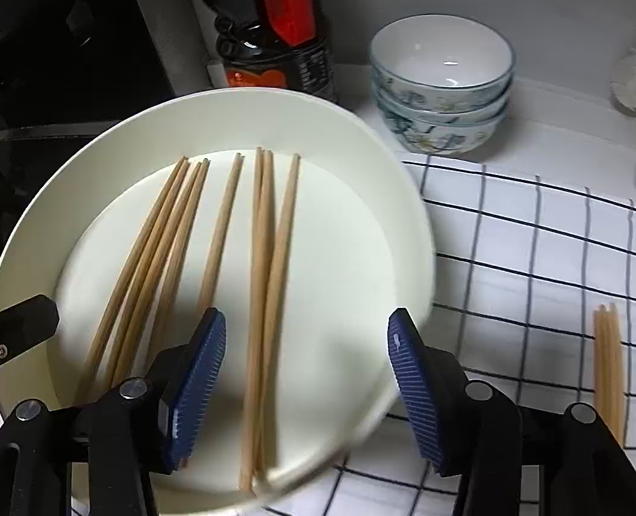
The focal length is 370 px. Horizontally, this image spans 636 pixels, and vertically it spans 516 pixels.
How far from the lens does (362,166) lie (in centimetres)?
23.6

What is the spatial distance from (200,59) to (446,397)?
1.383 feet

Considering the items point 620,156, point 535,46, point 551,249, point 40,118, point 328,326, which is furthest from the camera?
point 40,118

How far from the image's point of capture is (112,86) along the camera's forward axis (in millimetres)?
344

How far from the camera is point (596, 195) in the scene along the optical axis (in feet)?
0.777

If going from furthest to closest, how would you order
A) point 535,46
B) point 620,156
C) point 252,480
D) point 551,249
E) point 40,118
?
point 40,118 → point 620,156 → point 535,46 → point 551,249 → point 252,480

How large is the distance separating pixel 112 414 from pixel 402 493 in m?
0.177

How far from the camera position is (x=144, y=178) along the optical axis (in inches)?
11.69

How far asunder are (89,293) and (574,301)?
1.175 feet

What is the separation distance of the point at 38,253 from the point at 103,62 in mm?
227

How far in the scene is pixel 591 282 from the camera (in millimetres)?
226

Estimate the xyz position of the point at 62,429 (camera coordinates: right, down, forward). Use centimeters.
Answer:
(-5.8, 4.1, 6.3)

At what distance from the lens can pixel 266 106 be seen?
0.261 metres

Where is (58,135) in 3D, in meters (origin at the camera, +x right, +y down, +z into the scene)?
(-0.383, -0.176, 0.427)

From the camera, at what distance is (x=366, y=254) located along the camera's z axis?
23.5 centimetres

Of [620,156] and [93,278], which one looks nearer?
[93,278]

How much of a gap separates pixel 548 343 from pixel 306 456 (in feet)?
0.557

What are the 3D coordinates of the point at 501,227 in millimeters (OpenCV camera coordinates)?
(137, -21, 251)

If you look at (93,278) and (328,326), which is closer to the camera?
(328,326)

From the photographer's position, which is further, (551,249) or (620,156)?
(620,156)

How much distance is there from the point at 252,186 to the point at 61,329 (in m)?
0.186

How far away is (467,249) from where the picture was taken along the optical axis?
0.826 ft

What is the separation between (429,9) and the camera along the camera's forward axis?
0.276 m
